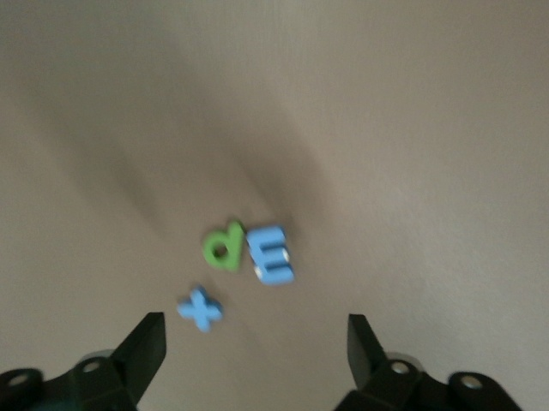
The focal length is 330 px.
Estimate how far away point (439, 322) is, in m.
0.230
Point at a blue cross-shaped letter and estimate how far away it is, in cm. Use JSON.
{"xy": [201, 308], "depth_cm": 23.2}
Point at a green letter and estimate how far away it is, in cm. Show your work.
Position in the image: (221, 248)
Edge pixels: (204, 241), (241, 247)
Span in pixels = √((241 - 204)² + (247 - 241)²) = 37 px
Real span ≈ 2.4 cm
Distance = focal length · real span / span in pixels = 330 · 2.4 / 37 = 21.4 cm
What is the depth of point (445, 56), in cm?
18.8
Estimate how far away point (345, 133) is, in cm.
20.3
